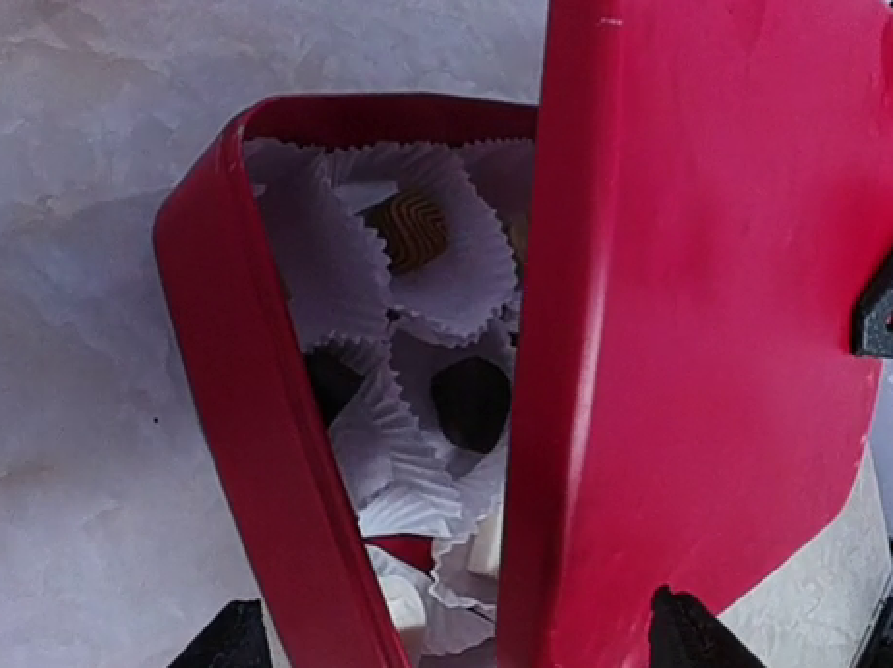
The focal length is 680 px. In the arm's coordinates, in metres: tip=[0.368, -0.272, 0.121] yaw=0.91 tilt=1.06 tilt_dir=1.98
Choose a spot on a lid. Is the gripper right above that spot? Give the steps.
Lid: pixel (727, 130)
Spot straight below the gripper: (201, 600)
Gap right in the picture ≈ 0.034 m
Gap up in the picture ≈ 0.085 m
Picture right, in the arm's axes = (cos(yaw), sin(yaw)) = (cos(0.91), sin(0.91)) = (0.614, 0.790)
Picture up, in the arm's axes = (-sin(yaw), cos(yaw)) = (-0.790, 0.614)
Move = gap right × picture right + gap up × picture up = 0.034 × (0.614, 0.790) + 0.085 × (-0.790, 0.614) = (-0.046, 0.079) m
New position = tip + move = (0.368, -0.272) + (-0.046, 0.079) = (0.322, -0.193) m
Distance to move = √((-0.046)² + 0.079²) = 0.091 m
Lined up (within 0.02 m)? 0.091 ≥ 0.02, so no
